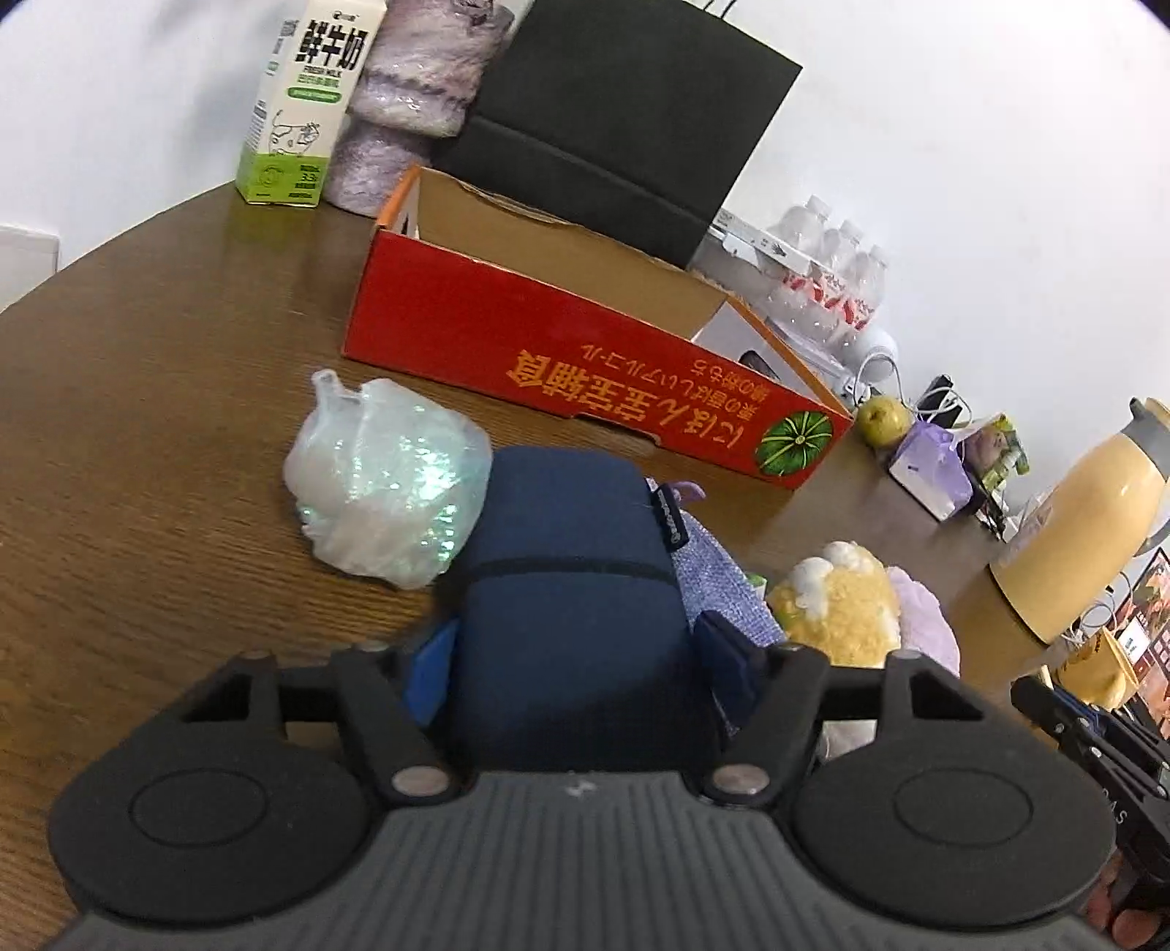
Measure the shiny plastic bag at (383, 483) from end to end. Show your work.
Physical size ≈ 6.0 cm
Endpoints: (355, 574), (413, 392)
Size in pixels = √((413 - 355)² + (574 - 392)²) = 191 px
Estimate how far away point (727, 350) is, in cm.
50.1
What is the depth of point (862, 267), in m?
0.637
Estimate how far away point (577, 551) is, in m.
0.161
